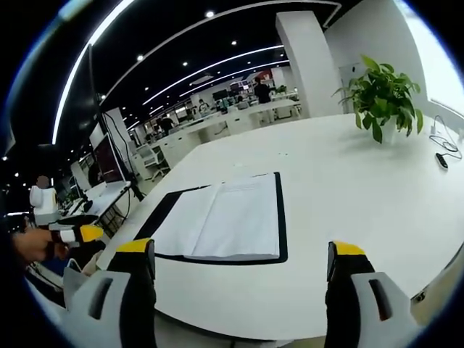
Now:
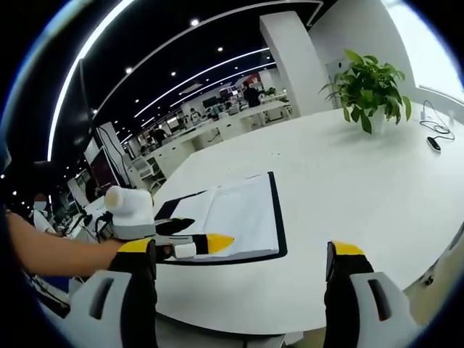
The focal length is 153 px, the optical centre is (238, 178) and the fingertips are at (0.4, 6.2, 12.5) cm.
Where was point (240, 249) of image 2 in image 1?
[240, 251]
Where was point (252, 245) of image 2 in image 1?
[253, 248]
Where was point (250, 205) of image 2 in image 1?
[253, 205]
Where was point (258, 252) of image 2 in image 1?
[258, 256]
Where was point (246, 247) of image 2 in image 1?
[247, 249]
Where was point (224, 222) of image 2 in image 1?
[225, 221]
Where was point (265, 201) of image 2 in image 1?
[269, 202]
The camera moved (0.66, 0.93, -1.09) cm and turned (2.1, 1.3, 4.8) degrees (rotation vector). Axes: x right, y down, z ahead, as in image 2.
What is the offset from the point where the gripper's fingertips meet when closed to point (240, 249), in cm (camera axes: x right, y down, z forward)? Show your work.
In image 1: (240, 251)
Lens distortion: small
Without the rotation = (240, 251) rotated by (-2.1, -1.3, -4.8) degrees = (243, 258)
Disparity in y = 258 − 249 = 9 px, too small to triangulate
Estimated depth ≈ 27.7 cm
Right of the camera ≈ 0.4 cm
Down from the camera ≈ 14.0 cm
Offset = (right, down, depth) − fingertips = (0.4, 14.0, 27.7) − (0.4, 6.2, 12.5) = (0.0, 7.8, 15.2) cm
If I closed now, would that point be between the fingertips? no
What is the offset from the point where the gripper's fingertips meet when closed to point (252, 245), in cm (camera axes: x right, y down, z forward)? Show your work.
In image 1: (253, 248)
Lens distortion: small
Without the rotation = (253, 248) rotated by (-2.1, -1.3, -4.8) degrees = (256, 253)
Disparity in y = 253 − 245 = 8 px, too small to triangulate
Estimated depth ≈ 27.6 cm
Right of the camera ≈ 2.8 cm
Down from the camera ≈ 13.1 cm
Offset = (right, down, depth) − fingertips = (2.8, 13.1, 27.6) − (0.4, 6.2, 12.5) = (2.4, 6.9, 15.1) cm
If I closed now, would that point be between the fingertips? no
